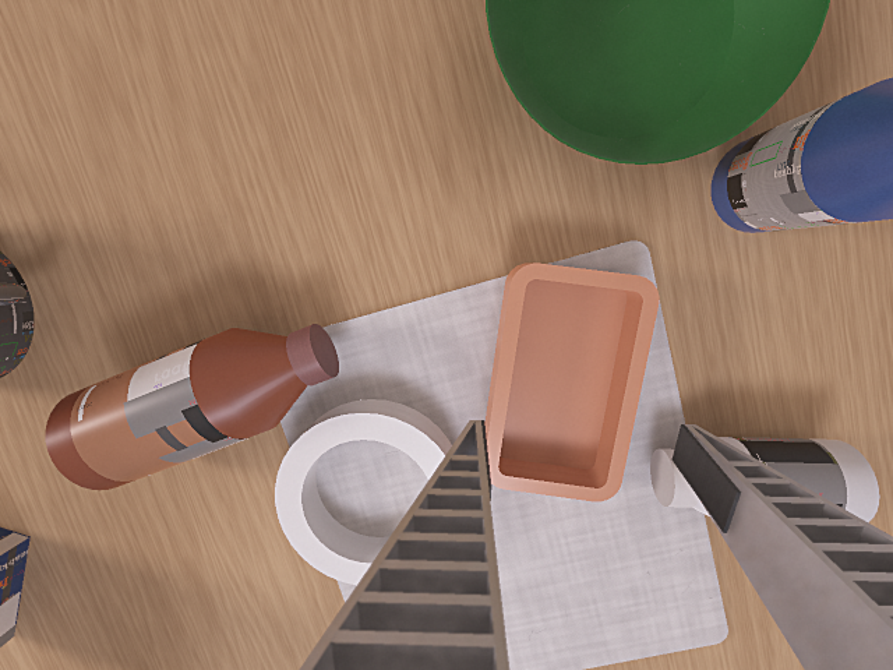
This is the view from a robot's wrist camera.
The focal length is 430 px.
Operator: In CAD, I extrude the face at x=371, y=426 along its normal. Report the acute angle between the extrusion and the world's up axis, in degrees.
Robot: 0
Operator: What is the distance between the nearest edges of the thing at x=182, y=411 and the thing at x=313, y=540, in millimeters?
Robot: 13
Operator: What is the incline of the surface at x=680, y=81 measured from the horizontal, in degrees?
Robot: 0
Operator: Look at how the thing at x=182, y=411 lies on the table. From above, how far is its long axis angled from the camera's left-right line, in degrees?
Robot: 22
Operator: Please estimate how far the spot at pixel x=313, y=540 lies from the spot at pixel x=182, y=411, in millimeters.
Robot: 107
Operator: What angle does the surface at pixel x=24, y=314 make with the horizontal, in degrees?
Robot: 88
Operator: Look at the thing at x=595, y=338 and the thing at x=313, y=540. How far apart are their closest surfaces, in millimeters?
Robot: 16
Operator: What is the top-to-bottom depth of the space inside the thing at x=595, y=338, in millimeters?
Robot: 22
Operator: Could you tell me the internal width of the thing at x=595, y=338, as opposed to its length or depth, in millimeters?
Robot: 58
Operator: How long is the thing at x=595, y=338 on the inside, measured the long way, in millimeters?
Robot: 106
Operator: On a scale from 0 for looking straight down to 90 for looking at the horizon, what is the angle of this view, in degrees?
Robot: 10
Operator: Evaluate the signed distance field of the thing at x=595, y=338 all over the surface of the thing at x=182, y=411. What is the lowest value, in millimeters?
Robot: 83
